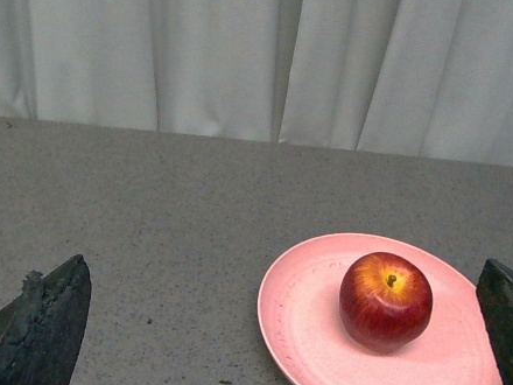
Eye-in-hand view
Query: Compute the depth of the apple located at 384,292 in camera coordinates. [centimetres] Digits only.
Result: 38.6
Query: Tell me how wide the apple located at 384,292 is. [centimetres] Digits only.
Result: 8.1
